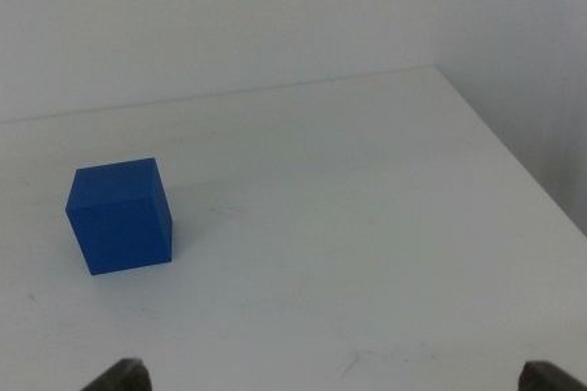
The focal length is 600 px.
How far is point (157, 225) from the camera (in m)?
0.370
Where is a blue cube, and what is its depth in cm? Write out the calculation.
Pixel: (117, 214)
Endpoints: (109, 163), (128, 269)
Size in pixels = √((128 - 109)² + (269 - 163)²) = 108 px
True size ≈ 7.1 cm
Depth = focal length × true size / size in pixels = 600 × 7.1 / 108 = 39.4 cm
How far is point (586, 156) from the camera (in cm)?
61.4
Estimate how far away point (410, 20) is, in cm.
59.9
